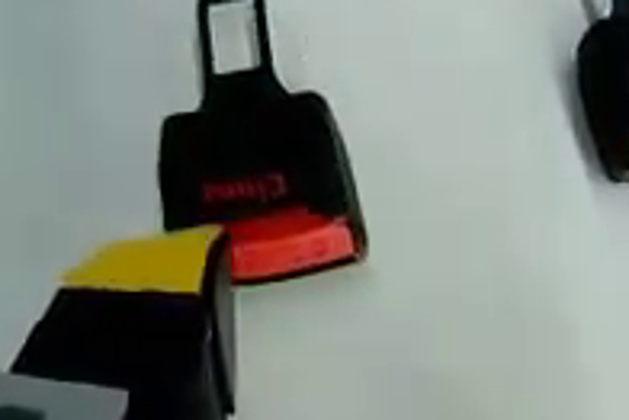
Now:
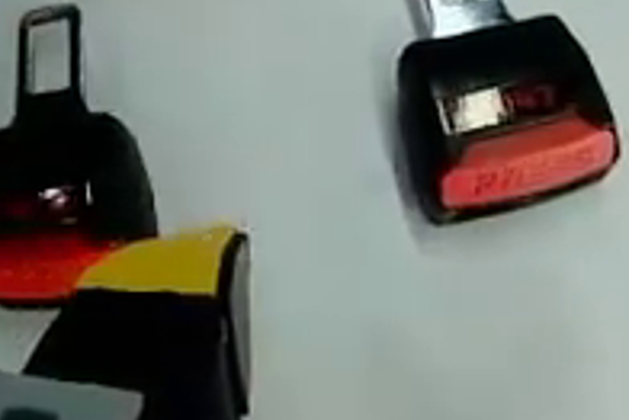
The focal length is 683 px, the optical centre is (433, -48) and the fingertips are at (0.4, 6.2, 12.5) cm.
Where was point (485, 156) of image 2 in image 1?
out of view
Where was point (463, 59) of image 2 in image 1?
out of view
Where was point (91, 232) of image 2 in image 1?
[306, 210]
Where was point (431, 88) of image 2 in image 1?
[622, 60]
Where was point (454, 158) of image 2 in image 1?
out of view
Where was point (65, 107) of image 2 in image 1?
[258, 87]
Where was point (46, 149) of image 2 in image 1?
[242, 130]
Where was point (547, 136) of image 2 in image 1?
out of view
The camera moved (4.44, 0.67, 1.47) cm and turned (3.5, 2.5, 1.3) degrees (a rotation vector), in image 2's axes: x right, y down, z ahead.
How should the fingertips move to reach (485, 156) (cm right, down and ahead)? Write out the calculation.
Match in image 1: out of view, so can't triangulate
Estimated depth ≈ 15.3 cm
Right of the camera = (x − centre x) × depth / focal length = (485 − 433) × 15.3 / 683 = 1.2 cm
Down from the camera = (y − centre y) × depth / focal length = (156 − (-48)) × 15.3 / 683 = 4.6 cm
Offset = (right, down, depth) − fingertips = (1.2, 4.6, 15.3) − (0.4, 6.2, 12.5) = (0.8, -1.6, 2.8) cm
Between the fingers? no
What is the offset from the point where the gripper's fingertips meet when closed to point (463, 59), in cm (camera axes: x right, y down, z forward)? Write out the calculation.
Match in image 1: out of view, so can't triangulate
Estimated depth ≈ 16.7 cm
Right of the camera = (x − centre x) × depth / focal length = (463 − 433) × 16.7 / 683 = 0.7 cm
Down from the camera = (y − centre y) × depth / focal length = (59 − (-48)) × 16.7 / 683 = 2.6 cm
Offset = (right, down, depth) − fingertips = (0.7, 2.6, 16.7) − (0.4, 6.2, 12.5) = (0.3, -3.6, 4.2) cm
Between the fingers? no
